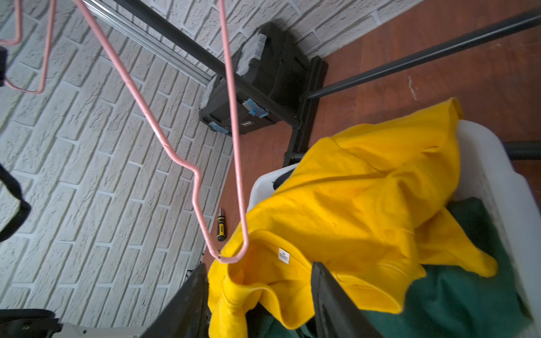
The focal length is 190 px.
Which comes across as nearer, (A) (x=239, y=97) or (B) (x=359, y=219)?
(B) (x=359, y=219)

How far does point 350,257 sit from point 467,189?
0.135m

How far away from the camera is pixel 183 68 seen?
78.6 centimetres

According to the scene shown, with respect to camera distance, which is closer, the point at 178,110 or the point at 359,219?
the point at 359,219

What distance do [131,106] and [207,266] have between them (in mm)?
601

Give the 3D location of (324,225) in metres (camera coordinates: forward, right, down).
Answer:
(0.210, 0.070, 0.061)

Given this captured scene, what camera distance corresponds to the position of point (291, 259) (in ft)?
0.690

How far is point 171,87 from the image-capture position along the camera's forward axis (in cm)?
77.1

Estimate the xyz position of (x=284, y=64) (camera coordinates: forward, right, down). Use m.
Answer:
(0.506, 0.062, -0.251)

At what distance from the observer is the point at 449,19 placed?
1.038ft

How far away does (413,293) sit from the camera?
183mm

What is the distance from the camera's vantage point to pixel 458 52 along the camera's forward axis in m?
0.292

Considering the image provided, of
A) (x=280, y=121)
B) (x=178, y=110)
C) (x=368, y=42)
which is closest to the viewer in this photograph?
(x=368, y=42)

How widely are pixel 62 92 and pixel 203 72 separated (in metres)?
0.464

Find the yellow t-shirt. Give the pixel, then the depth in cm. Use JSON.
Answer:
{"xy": [365, 190], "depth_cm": 19.4}

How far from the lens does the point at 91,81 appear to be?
24.46 inches

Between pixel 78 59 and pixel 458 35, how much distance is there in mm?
955

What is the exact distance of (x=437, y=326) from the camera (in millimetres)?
172
